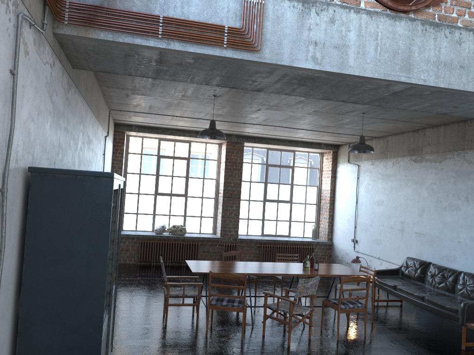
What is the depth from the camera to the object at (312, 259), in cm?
755.3
